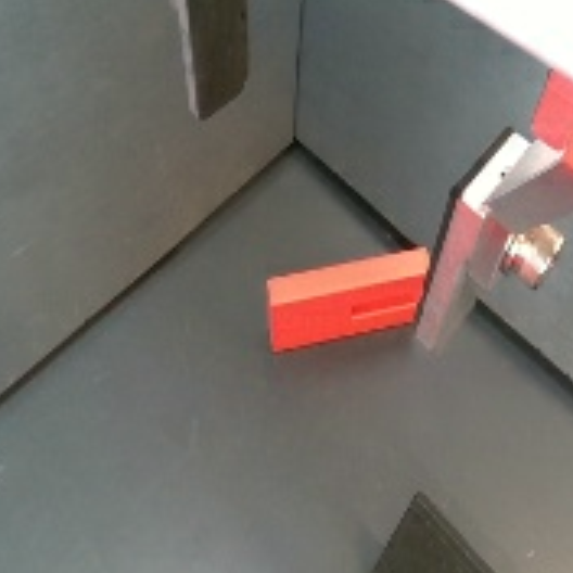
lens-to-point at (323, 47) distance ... 398mm.
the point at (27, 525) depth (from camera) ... 277mm.
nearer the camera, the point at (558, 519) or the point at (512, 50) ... The point at (558, 519).
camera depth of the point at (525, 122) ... 324mm.
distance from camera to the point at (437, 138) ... 351mm.
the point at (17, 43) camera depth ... 303mm.
